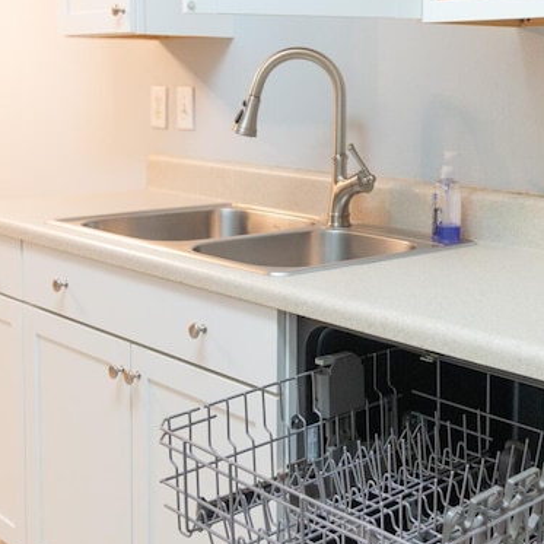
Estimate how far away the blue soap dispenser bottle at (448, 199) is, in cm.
224.6
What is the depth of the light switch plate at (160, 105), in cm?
327.1
